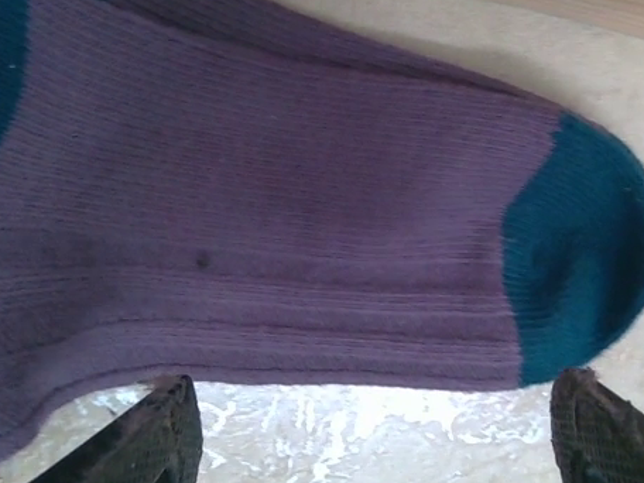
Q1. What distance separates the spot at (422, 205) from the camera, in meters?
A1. Estimated at 0.127m.

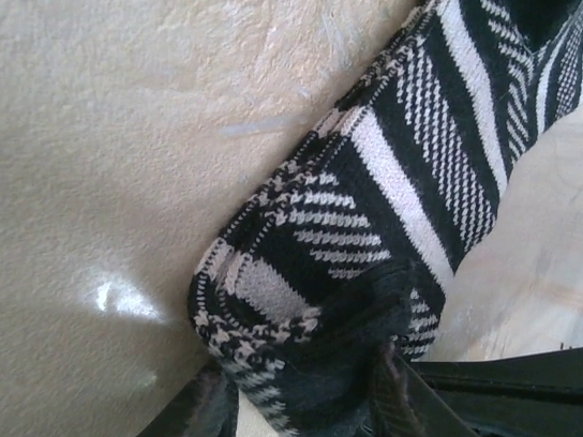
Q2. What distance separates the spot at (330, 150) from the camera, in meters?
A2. Estimated at 0.094m.

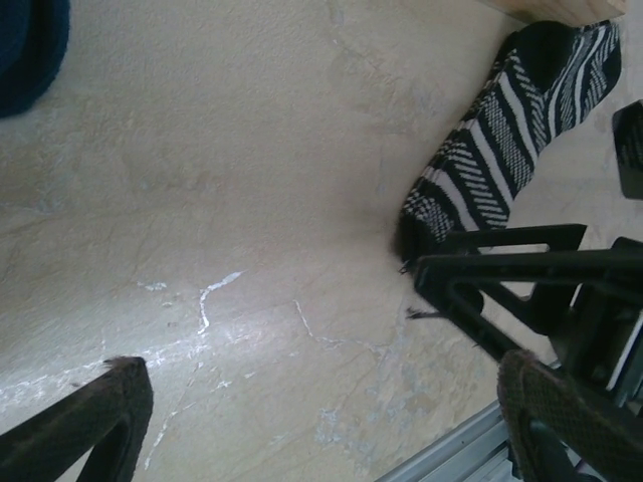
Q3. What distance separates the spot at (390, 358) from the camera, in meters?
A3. Estimated at 0.234m.

